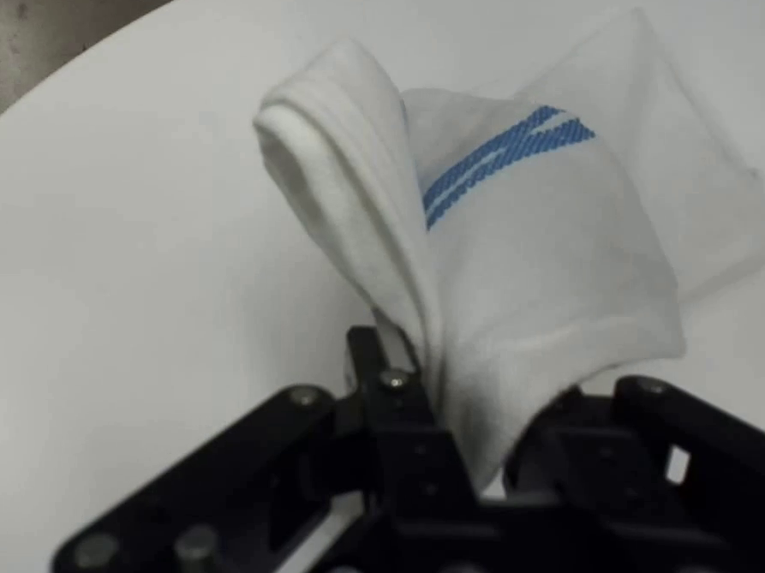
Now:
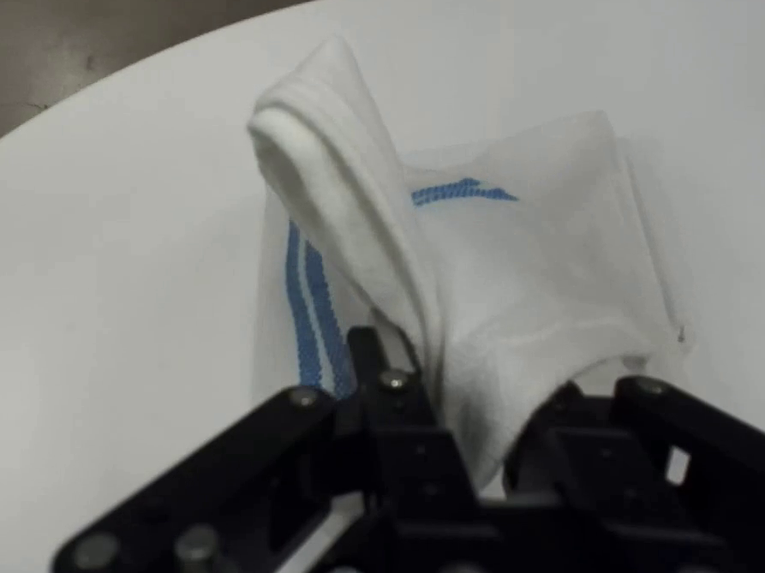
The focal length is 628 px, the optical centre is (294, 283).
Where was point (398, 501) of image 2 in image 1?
on the gripper
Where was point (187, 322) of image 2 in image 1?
[211, 272]
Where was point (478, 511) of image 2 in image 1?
on the gripper
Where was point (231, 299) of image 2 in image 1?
[249, 246]
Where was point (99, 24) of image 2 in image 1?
out of view
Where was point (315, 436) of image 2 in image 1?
on the gripper
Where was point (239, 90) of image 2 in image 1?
[226, 48]
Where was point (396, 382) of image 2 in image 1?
on the gripper
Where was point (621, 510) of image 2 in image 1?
on the gripper
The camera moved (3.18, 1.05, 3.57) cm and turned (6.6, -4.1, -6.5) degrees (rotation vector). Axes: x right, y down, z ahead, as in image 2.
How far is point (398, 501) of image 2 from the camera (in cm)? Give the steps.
In image 1: it moves with the camera, so can't triangulate
Estimated depth: about 8.8 cm
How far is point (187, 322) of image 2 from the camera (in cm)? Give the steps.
In image 1: (211, 272)
Lens distortion: small
Corrected for the turn = (211, 272) rotated by (-6.6, 4.1, 6.5) degrees = (254, 337)
Parallax in x = 254 - 187 = 67 px
Pixels from centre = 254 - 294 = -40 px
Depth = (focal length * move right - pixels from centre * move ahead) / parallax = (628 * 3.18 - (-40) * 3.57) / 67 = (1997.04 - (-142.8)) / 67 = 2139.84 / 67 = 31.9 cm
